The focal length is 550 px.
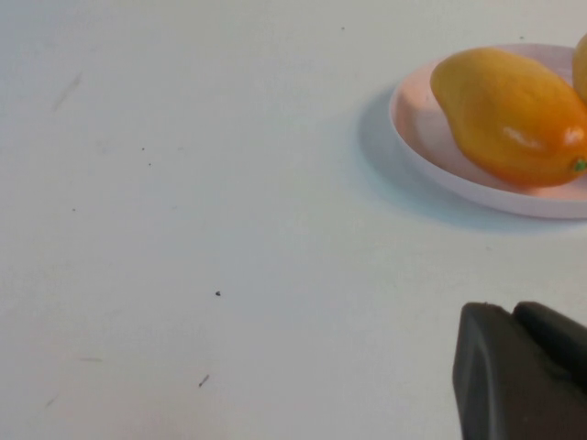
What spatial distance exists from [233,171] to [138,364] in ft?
0.519

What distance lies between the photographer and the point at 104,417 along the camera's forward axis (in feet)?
0.826

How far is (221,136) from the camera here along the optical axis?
421 millimetres

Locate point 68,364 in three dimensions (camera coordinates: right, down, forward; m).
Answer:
(-0.110, 0.068, 0.277)

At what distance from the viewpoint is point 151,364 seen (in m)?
0.271

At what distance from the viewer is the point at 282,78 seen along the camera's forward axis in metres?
0.480

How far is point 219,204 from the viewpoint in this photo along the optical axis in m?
0.358

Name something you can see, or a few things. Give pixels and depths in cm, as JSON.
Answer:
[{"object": "pink plate", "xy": [417, 137], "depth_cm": 38.4}]

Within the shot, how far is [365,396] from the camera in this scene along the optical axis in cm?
24.5

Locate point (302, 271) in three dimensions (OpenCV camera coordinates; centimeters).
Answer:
(0.7, 2.5, 30.5)

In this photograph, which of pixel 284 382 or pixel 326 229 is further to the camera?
pixel 326 229

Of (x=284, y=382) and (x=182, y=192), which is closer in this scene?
(x=284, y=382)

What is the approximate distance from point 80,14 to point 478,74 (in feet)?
1.668

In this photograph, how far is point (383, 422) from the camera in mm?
235

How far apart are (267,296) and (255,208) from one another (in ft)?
0.249

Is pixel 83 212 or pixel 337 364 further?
pixel 83 212

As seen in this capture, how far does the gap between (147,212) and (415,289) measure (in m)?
0.179

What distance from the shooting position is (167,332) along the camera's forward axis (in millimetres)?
285
